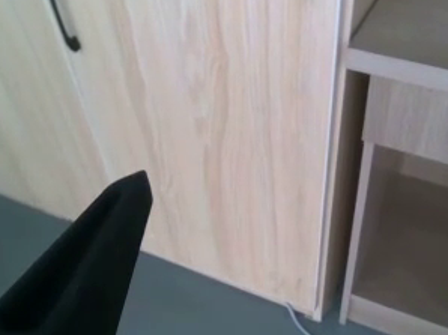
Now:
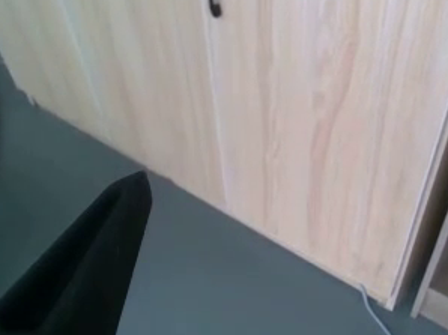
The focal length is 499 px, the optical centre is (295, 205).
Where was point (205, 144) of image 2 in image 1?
[96, 182]
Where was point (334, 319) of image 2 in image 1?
out of view
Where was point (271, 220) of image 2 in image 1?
[181, 250]
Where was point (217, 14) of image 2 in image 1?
[75, 47]
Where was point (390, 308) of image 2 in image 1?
[317, 319]
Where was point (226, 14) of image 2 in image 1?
[85, 47]
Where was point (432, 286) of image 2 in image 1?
[354, 292]
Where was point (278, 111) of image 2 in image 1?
[163, 141]
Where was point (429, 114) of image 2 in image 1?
[313, 129]
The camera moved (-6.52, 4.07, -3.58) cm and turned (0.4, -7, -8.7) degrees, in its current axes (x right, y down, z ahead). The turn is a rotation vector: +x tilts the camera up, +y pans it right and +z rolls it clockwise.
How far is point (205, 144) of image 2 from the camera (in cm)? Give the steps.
In image 1: (96, 182)
Lens distortion: small
Corrected for the turn = (96, 182) rotated by (-0.4, 7, 8.7) degrees = (169, 162)
Shift in x = 169 - 205 = -36 px
Pixels from centre = 169 - 295 = -126 px
Depth = (focal length * move right - pixels from centre * move ahead) / shift = (499 * (-6.52) - (-126) * (-3.58)) / (-36) = (-3253.48 - 451.08) / (-36) = -3704.56 / (-36) = 102.9 cm
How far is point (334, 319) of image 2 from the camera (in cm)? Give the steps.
In image 1: out of view, so can't triangulate
Estimated depth: about 104.8 cm
